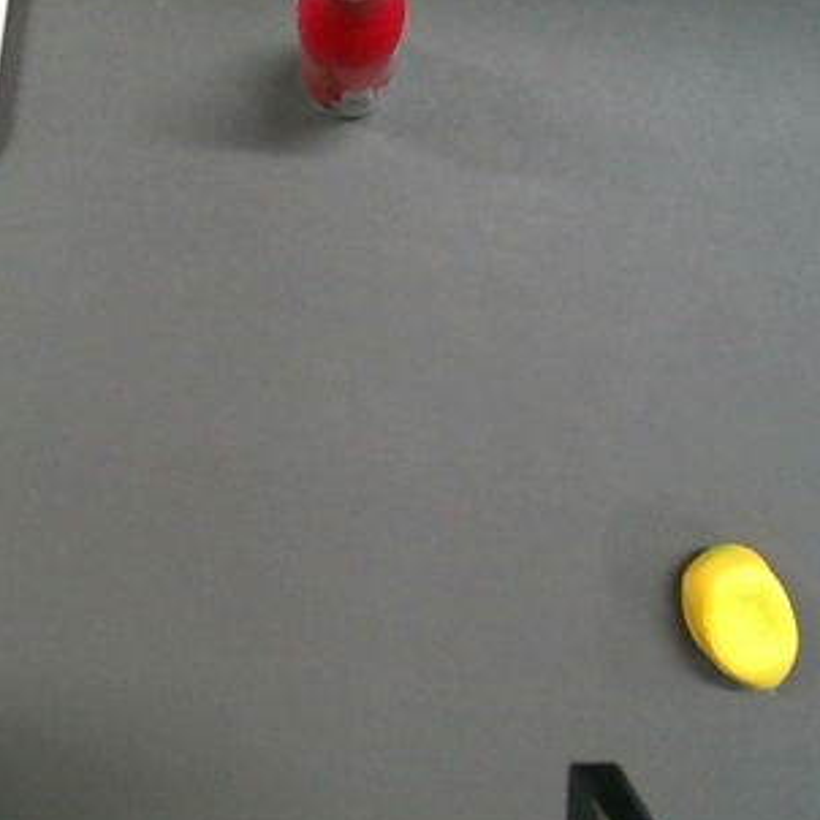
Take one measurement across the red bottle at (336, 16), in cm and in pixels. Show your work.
Physical span ~ 5.1 cm
Opposite edges: (297, 16), (405, 16)
Span in pixels = 405 - 297 = 108 px
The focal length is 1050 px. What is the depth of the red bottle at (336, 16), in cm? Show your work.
Depth = focal length * physical span / span in pixels = 1050 * 5.1 / 108 = 49.6 cm
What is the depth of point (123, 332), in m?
0.610
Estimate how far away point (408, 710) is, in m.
0.624
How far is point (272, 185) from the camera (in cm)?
60.6
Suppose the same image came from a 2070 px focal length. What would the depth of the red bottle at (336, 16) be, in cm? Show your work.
Depth = focal length * physical span / span in pixels = 2070 * 5.1 / 108 = 97.8 cm
